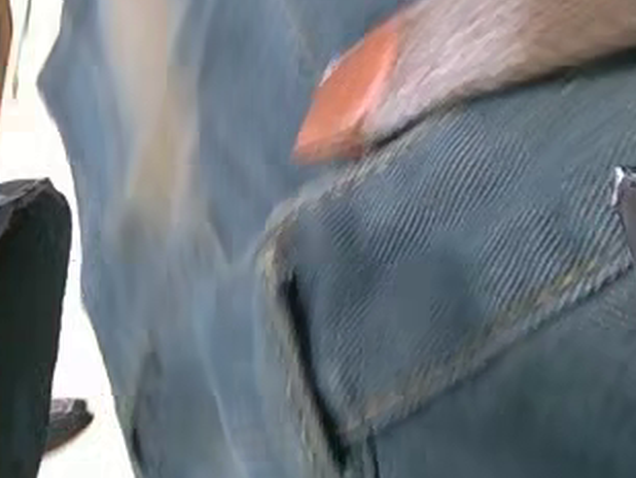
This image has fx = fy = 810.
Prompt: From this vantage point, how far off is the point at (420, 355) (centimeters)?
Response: Depth: 15.3 centimeters.

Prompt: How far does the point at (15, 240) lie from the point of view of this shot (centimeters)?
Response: 7.9 centimeters from the camera.

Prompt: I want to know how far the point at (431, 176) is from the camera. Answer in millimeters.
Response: I'd say 147 millimeters.

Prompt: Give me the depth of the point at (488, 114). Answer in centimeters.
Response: 13.5 centimeters from the camera.

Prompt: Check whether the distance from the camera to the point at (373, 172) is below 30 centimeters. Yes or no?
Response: yes

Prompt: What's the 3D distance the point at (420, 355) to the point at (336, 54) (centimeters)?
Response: I'd say 7.5 centimeters.

